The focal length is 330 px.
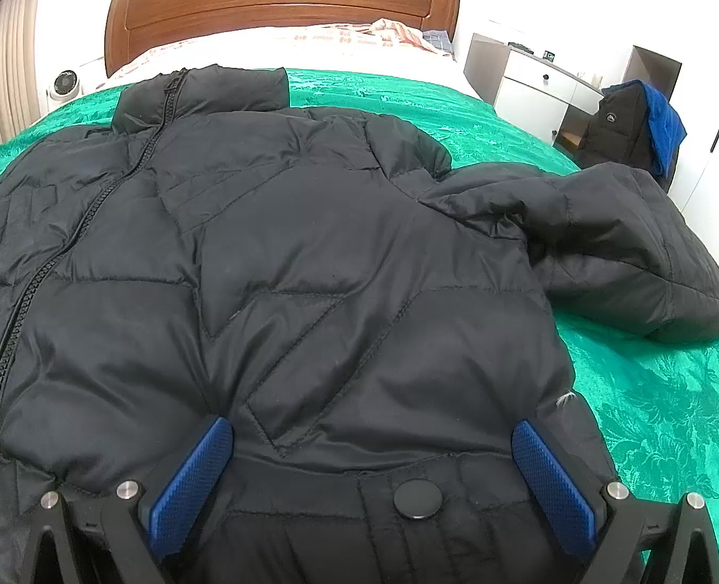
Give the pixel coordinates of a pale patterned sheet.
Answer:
(313, 42)

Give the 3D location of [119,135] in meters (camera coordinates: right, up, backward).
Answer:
(-0.226, 0.154, -0.226)

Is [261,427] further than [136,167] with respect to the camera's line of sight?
No

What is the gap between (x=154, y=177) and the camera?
0.180 meters

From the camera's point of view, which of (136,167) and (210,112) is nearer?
(136,167)

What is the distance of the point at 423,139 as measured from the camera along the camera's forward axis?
26.3 cm

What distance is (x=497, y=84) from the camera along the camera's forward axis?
131.9 centimetres

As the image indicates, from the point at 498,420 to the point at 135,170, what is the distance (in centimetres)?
26.5

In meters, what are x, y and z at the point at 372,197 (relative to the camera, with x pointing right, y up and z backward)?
(0.007, 0.052, -0.175)

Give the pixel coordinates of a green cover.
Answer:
[677,427]

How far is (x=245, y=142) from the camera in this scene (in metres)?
0.214

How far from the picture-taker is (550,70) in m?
1.191

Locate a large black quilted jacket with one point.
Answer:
(287, 276)

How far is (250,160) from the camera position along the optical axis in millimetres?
199

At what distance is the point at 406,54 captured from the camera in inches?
48.20

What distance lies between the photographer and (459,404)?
0.342 feet

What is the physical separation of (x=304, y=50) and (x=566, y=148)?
1.395 metres

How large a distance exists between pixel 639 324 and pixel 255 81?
1.294 feet

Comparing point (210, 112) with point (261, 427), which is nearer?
point (261, 427)

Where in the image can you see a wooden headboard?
[281,4]

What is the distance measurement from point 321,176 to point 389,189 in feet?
0.133

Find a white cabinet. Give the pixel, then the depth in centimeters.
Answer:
(537, 84), 125.6 centimeters

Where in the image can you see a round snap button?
[417, 497]
